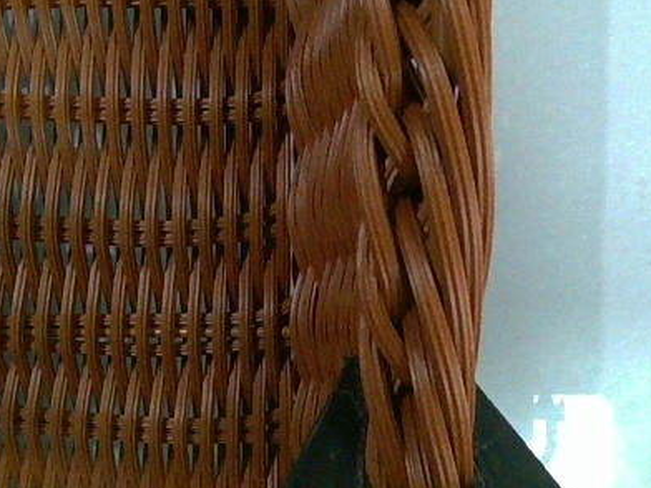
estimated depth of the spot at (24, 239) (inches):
5.7
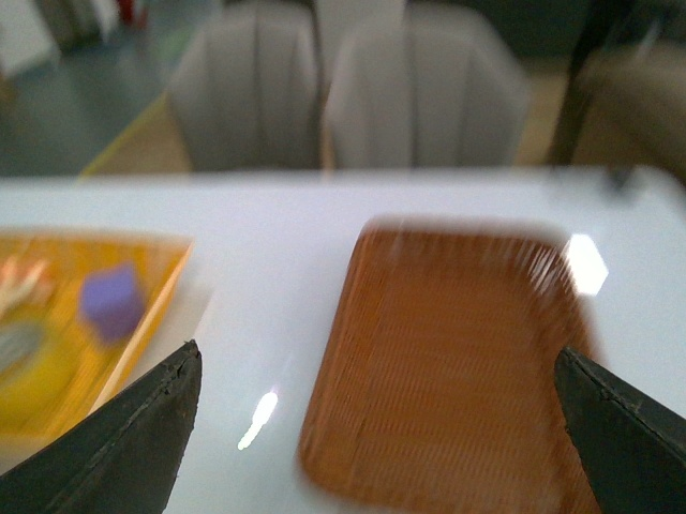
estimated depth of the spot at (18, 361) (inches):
16.2
